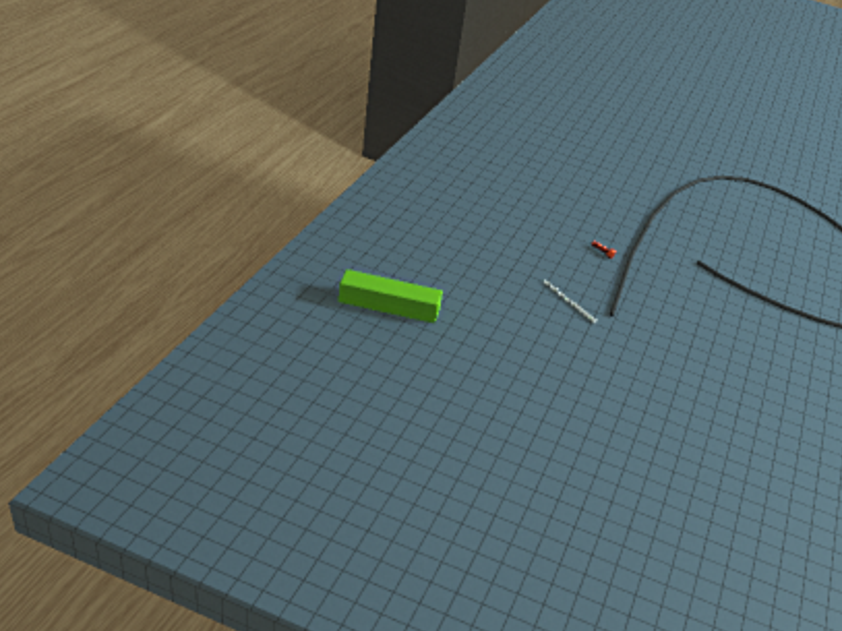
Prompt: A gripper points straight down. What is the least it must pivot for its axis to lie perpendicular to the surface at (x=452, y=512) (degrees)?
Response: around 0°

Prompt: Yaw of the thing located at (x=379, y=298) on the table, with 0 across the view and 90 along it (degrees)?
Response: around 11°

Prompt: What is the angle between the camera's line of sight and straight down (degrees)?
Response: around 52°

